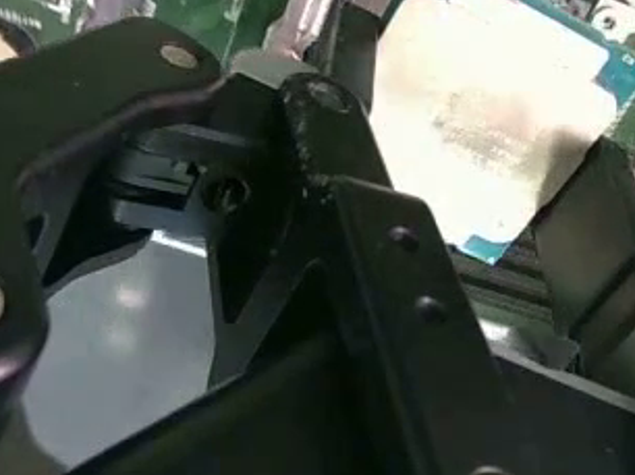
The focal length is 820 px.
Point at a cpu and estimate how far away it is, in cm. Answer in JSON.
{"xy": [480, 127], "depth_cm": 14.5}
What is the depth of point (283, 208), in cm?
10.1
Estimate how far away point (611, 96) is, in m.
0.14
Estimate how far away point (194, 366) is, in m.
0.22
